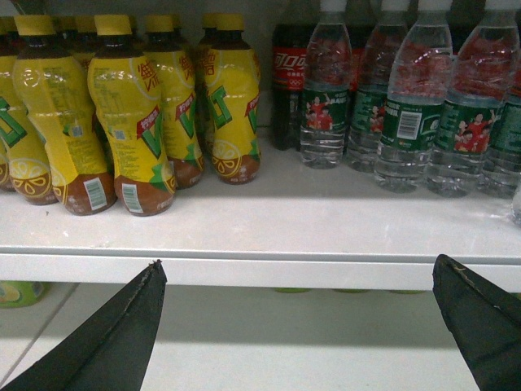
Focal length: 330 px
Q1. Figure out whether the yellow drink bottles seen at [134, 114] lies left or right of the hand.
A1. Going by the photo, left.

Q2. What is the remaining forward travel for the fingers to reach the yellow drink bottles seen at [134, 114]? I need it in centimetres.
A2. That'd be 24.1cm.

